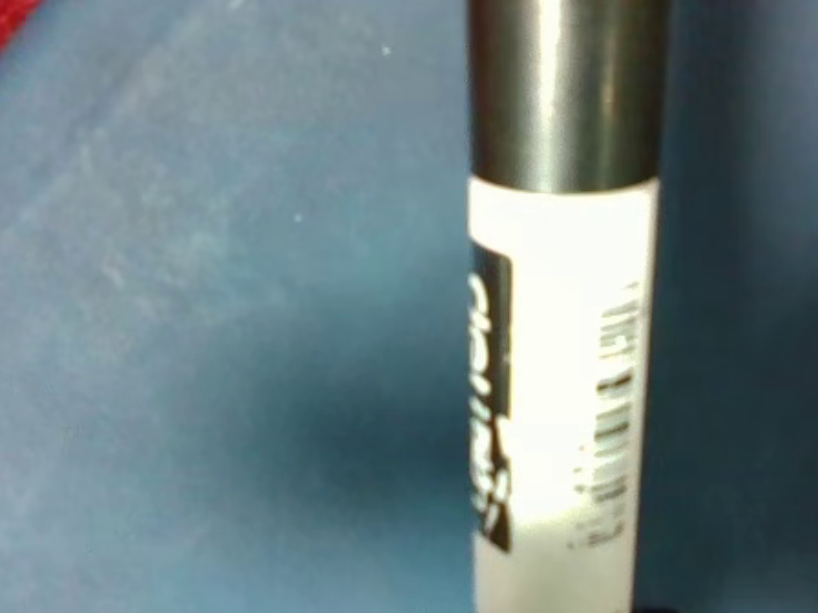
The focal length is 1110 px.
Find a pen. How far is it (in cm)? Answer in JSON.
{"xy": [568, 59], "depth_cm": 8.0}
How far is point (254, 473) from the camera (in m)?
0.144
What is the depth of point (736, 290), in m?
0.129
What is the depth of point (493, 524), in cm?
9.9
